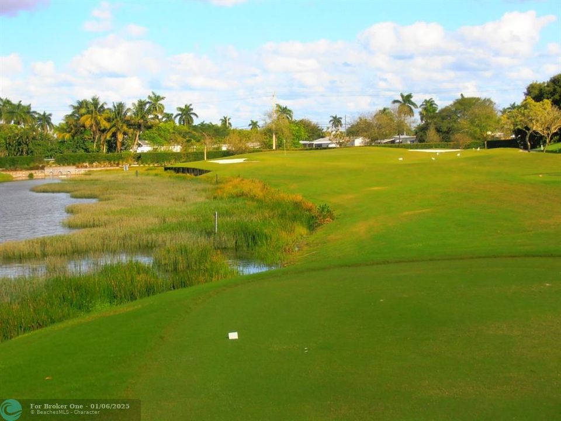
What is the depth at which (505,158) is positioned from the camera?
141 ft

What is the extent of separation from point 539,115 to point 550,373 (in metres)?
75.0

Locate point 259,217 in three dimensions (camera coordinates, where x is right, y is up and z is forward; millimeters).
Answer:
(-926, -326, 27656)

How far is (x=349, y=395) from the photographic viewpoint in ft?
20.5

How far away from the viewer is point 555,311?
28.9 ft

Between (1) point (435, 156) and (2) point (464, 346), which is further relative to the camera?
(1) point (435, 156)

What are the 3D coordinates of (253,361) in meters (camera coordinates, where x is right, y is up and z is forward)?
(-0.32, -1.80, 7.40)

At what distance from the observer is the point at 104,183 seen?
57219 millimetres

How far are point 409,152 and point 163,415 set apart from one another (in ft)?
241

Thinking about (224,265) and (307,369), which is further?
(224,265)

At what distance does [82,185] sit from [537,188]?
4257cm

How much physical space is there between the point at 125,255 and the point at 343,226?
8136 mm

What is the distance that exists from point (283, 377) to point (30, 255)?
17523 mm

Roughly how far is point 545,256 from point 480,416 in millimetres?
9424

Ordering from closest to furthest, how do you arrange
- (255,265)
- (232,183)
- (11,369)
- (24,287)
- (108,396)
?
(108,396)
(11,369)
(24,287)
(255,265)
(232,183)

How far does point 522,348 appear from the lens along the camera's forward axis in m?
7.32

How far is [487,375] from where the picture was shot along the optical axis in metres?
6.59

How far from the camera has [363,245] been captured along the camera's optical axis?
18641mm

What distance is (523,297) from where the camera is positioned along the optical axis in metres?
9.80

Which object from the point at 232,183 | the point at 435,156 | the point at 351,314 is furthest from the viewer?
the point at 435,156

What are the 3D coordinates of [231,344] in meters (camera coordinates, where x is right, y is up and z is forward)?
(-0.65, -1.76, 8.16)

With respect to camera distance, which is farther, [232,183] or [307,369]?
[232,183]

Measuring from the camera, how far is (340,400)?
6.17 metres
